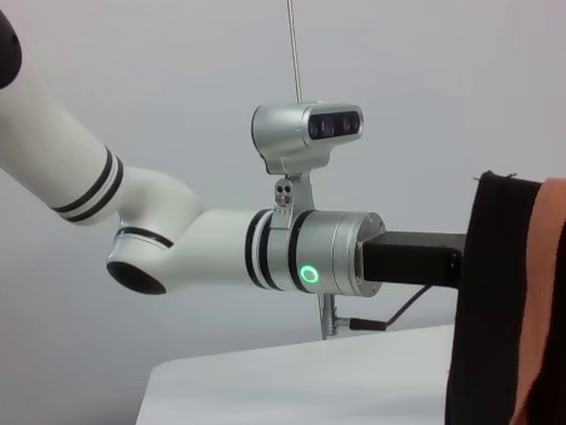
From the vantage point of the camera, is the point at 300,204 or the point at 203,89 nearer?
the point at 300,204

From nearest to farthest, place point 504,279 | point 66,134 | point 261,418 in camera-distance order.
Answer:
point 504,279 < point 66,134 < point 261,418

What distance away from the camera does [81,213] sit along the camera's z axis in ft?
1.79

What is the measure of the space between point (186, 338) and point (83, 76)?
30.8 cm

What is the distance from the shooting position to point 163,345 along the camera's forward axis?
2.801ft

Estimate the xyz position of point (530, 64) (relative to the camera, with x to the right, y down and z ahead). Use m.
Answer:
(0.268, -0.160, 0.836)

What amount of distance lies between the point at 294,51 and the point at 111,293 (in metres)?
0.33

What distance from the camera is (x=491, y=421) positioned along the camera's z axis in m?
0.40

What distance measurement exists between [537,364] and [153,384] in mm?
470

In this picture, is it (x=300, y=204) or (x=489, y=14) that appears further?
(x=489, y=14)

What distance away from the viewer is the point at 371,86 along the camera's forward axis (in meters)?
0.83

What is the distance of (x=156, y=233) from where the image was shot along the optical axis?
0.58 meters

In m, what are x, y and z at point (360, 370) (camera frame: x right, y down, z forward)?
(0.076, 0.156, 0.740)

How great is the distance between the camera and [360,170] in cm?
84.1

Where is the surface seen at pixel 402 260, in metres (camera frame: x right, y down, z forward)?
(0.078, 0.031, 0.493)

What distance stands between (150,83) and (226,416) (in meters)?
0.37

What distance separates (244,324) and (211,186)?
0.529 feet

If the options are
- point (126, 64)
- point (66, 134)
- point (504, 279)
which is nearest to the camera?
point (504, 279)

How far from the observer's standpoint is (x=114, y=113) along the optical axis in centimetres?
81.8

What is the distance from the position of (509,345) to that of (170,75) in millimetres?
533

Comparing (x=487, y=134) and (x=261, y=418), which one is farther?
(x=487, y=134)

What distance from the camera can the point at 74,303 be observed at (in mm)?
841

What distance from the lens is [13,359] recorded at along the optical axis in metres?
0.84
